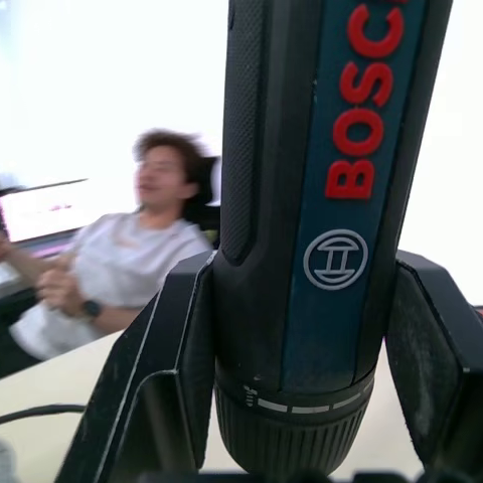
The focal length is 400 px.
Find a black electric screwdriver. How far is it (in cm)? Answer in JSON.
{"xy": [330, 81], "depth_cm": 5.9}
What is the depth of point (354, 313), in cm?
7.5
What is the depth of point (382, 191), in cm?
6.6
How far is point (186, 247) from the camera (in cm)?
103.0
